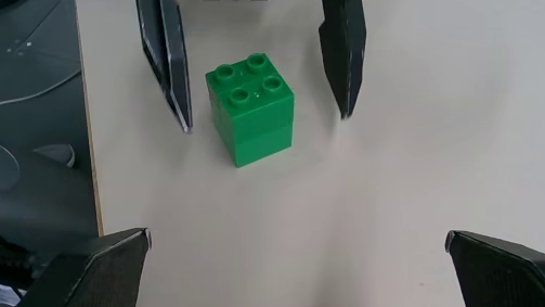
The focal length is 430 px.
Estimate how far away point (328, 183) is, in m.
0.205
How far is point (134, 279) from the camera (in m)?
0.093
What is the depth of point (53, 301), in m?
0.063
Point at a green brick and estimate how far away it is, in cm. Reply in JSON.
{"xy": [252, 102], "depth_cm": 17.8}
